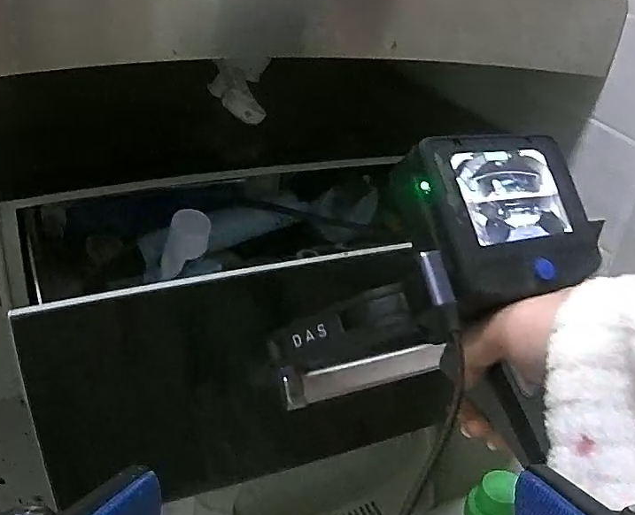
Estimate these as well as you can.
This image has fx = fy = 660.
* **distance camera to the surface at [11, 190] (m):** 0.466
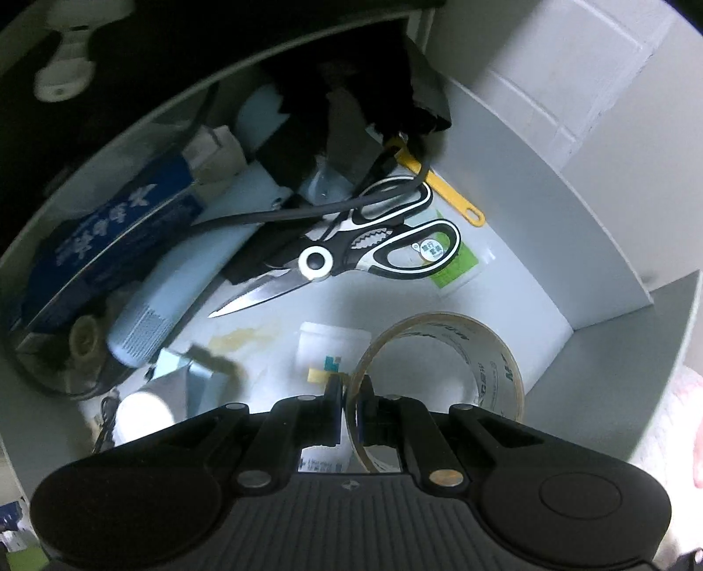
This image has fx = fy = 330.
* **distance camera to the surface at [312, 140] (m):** 0.190
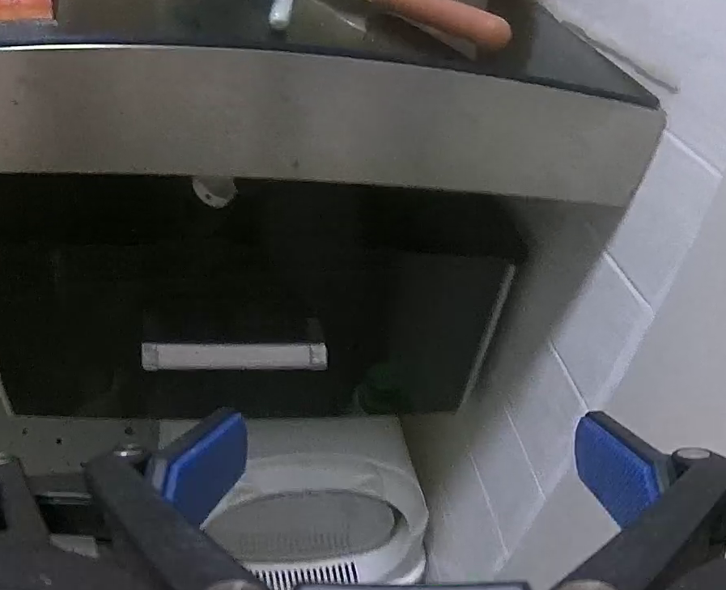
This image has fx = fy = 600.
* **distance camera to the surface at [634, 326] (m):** 0.304
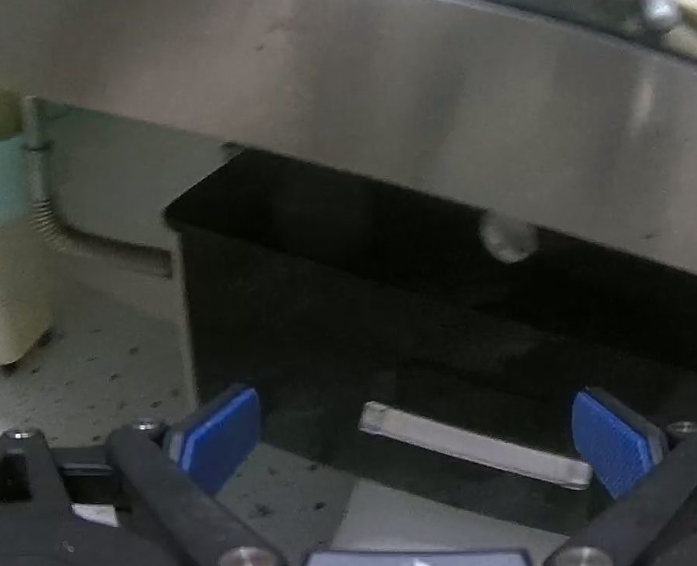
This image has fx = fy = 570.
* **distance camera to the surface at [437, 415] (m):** 0.333
